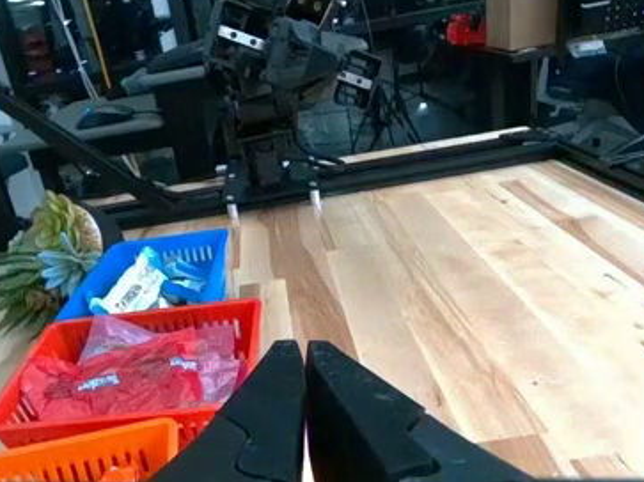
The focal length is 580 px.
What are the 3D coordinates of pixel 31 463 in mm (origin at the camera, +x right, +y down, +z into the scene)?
(-145, 111, 266)

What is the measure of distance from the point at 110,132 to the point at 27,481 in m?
0.986

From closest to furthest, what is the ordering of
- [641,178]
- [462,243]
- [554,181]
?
[462,243]
[641,178]
[554,181]

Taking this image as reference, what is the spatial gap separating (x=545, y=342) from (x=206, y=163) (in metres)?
0.934

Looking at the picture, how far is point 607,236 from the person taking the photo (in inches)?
21.56

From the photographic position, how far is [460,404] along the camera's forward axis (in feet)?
1.169

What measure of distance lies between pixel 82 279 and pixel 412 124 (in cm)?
327.1

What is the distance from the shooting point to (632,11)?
7.446 ft

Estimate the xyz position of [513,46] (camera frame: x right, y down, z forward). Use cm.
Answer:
(74.3, -76.2, 239.6)

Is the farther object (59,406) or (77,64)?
(77,64)

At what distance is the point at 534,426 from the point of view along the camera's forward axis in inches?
13.10

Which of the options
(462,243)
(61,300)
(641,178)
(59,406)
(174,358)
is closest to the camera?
(59,406)

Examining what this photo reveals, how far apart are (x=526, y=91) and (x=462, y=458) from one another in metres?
3.123

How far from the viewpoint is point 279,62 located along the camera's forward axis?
534mm

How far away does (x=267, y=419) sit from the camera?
0.071m

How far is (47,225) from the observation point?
51.3 cm

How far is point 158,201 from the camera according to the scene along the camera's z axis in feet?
2.431

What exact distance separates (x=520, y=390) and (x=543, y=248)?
0.690ft

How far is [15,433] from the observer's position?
286 millimetres

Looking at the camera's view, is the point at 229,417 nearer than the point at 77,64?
Yes

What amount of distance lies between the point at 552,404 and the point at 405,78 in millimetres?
3422

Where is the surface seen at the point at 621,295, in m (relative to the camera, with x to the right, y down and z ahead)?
(0.221, 0.041, 0.454)

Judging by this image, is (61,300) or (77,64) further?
(77,64)
